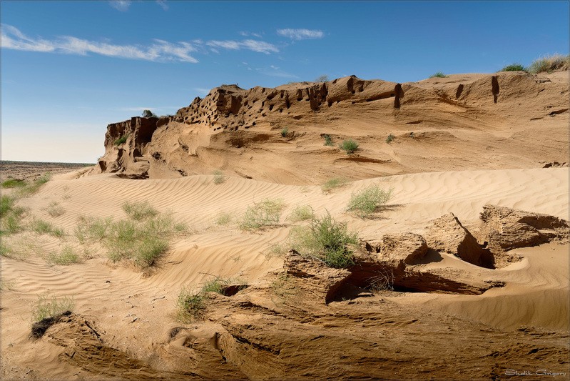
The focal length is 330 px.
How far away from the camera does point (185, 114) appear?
659 inches

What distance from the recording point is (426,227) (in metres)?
4.79

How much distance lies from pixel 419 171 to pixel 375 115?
2937mm

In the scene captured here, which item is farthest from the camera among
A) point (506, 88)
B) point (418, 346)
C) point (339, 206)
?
point (506, 88)

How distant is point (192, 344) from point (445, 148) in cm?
1048

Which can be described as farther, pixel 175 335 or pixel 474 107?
pixel 474 107

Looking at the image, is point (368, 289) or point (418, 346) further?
point (368, 289)

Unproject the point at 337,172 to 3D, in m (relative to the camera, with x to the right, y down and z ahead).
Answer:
(1.74, -0.60, 11.19)

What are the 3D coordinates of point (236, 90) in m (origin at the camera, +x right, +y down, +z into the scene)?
(-2.26, -4.66, 15.62)

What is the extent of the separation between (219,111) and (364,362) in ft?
44.8

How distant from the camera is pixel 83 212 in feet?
34.4

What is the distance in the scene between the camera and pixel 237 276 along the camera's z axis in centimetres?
431

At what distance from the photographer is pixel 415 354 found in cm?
235

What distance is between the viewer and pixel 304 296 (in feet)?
9.88

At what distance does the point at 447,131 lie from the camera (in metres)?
11.2

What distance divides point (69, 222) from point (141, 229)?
3718mm

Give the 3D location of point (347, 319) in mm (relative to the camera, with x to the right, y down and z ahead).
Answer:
(508, 1051, 2742)

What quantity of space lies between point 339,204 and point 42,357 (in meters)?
6.23

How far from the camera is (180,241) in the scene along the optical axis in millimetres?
6273

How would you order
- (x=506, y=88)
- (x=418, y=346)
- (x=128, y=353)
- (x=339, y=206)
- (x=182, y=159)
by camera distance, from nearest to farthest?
(x=418, y=346) < (x=128, y=353) < (x=339, y=206) < (x=506, y=88) < (x=182, y=159)

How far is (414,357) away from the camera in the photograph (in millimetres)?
2324

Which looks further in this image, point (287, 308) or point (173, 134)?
point (173, 134)

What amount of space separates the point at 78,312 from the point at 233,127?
1107 centimetres
